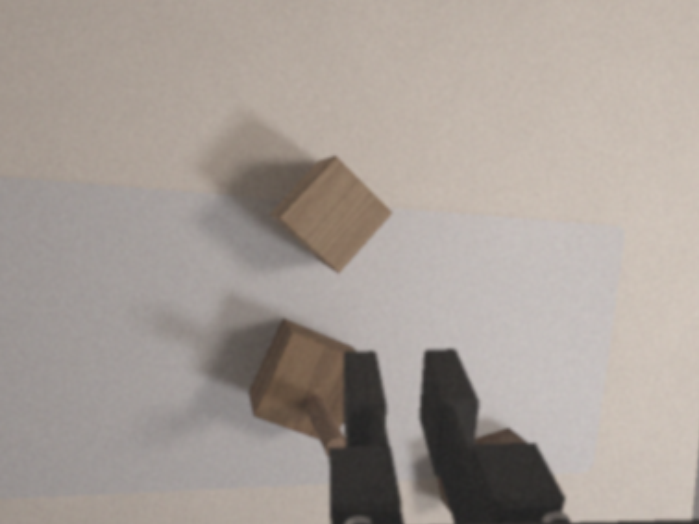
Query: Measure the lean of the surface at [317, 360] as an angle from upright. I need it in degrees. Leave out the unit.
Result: 90
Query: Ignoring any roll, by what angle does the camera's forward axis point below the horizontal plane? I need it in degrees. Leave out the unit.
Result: 72
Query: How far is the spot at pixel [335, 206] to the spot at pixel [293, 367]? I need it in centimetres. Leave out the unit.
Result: 11
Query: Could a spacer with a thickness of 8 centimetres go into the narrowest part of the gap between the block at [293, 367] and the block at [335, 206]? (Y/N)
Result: N
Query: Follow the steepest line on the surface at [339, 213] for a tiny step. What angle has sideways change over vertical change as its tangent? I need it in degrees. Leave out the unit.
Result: 90
